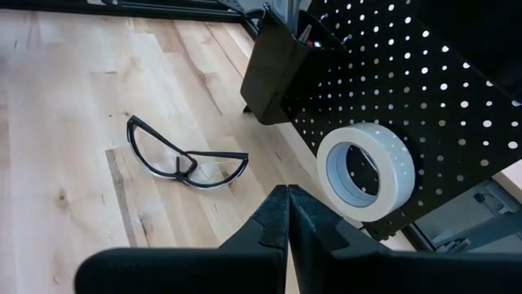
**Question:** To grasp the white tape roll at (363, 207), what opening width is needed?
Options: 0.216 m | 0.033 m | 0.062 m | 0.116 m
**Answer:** 0.116 m

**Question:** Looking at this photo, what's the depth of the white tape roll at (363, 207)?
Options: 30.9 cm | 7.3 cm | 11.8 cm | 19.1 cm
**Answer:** 30.9 cm

